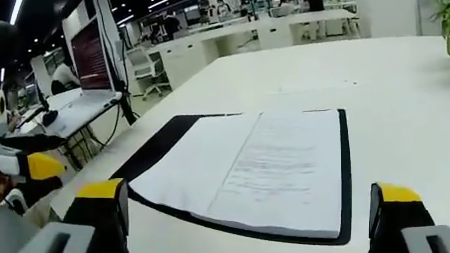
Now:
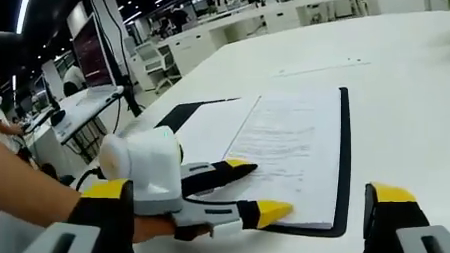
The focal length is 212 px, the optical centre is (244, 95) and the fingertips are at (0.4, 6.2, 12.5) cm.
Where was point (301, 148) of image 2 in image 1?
[306, 165]
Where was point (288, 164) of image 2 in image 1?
[294, 179]
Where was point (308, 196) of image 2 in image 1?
[314, 208]
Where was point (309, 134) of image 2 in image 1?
[312, 152]
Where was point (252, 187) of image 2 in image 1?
[260, 200]
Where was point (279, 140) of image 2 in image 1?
[284, 156]
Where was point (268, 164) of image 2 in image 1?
[274, 178]
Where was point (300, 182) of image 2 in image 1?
[306, 196]
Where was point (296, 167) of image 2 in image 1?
[302, 182]
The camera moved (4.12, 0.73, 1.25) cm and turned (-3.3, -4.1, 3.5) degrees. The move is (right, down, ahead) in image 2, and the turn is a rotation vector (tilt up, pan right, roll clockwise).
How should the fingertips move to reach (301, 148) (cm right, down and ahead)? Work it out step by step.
Match in image 1: (306, 165)
Lens distortion: too large to triangulate
Depth ≈ 30.0 cm
Right of the camera ≈ 8.5 cm
Down from the camera ≈ 7.9 cm
From the fingertips = (right, down, depth) − fingertips = (8.5, 7.9, 30.0) − (0.4, 6.2, 12.5) = (8.1, 1.7, 17.5) cm
Between the fingers? no
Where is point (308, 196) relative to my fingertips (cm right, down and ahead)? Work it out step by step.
Match in image 1: (314, 208)
Lens distortion: too large to triangulate
Depth ≈ 22.2 cm
Right of the camera ≈ 7.6 cm
Down from the camera ≈ 12.0 cm
From the fingertips = (right, down, depth) − fingertips = (7.6, 12.0, 22.2) − (0.4, 6.2, 12.5) = (7.2, 5.8, 9.7) cm
Between the fingers? no
